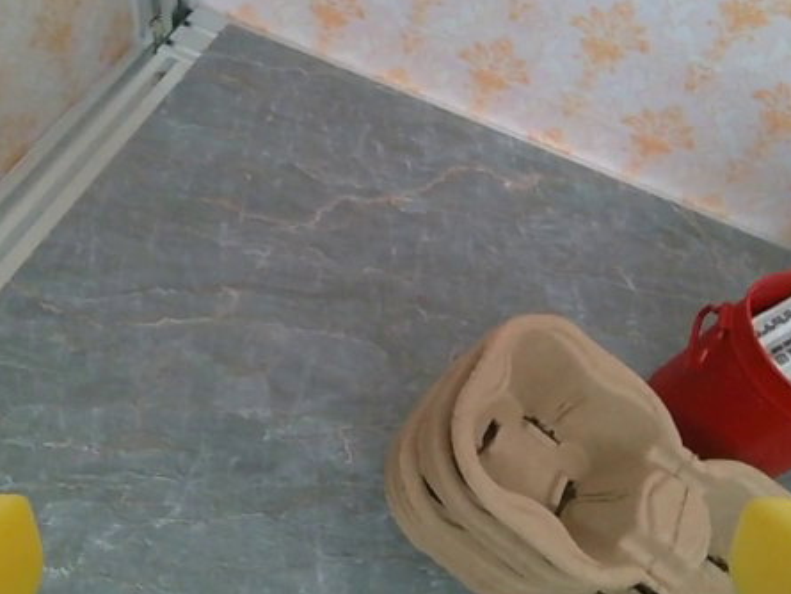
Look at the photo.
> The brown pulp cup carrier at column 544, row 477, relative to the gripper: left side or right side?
right
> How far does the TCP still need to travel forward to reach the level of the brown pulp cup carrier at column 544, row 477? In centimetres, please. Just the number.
18.4
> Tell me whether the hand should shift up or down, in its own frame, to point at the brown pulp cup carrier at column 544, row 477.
down
